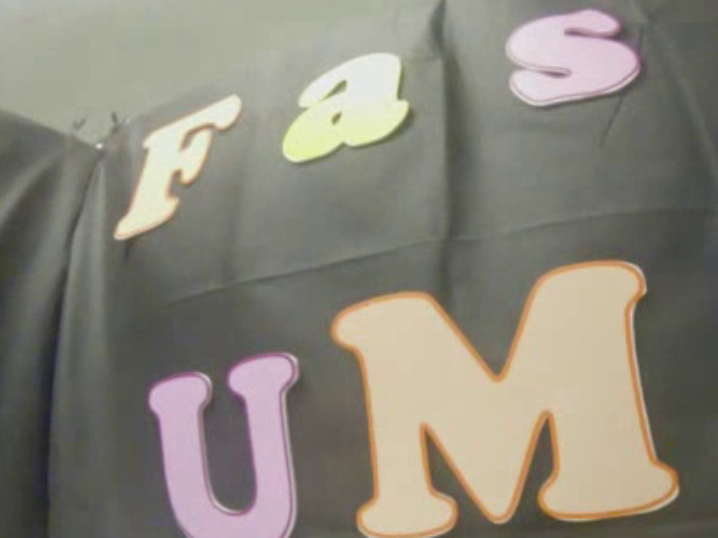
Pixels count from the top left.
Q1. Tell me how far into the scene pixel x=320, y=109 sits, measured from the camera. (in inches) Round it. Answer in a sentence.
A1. It's about 38 in away.

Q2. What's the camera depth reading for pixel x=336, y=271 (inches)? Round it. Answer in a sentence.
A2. Its depth is about 30 in.

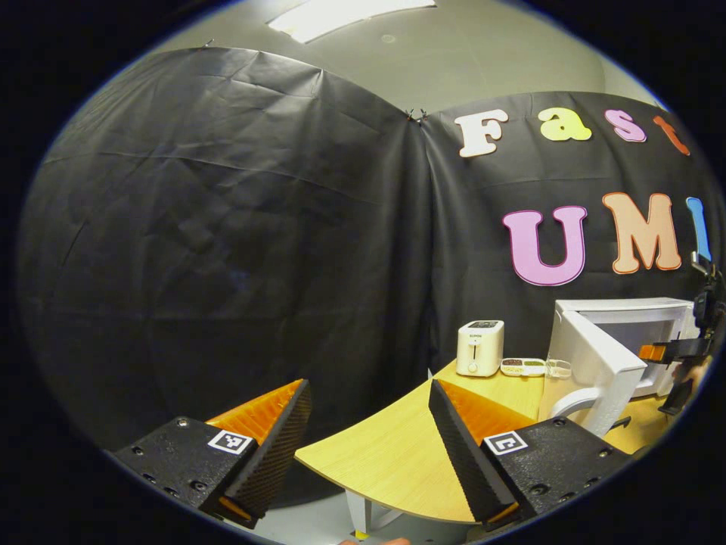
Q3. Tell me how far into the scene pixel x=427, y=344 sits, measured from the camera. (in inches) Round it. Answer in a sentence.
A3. It's about 35 in away.

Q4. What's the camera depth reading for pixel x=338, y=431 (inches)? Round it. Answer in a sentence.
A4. Its depth is about 22 in.

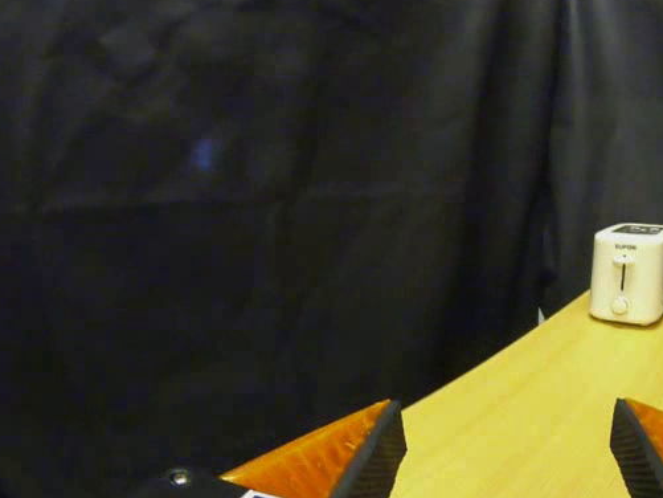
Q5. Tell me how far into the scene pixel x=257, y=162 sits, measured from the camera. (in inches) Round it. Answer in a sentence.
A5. It's about 19 in away.

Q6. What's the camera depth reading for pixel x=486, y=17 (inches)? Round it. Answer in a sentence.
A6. Its depth is about 25 in.

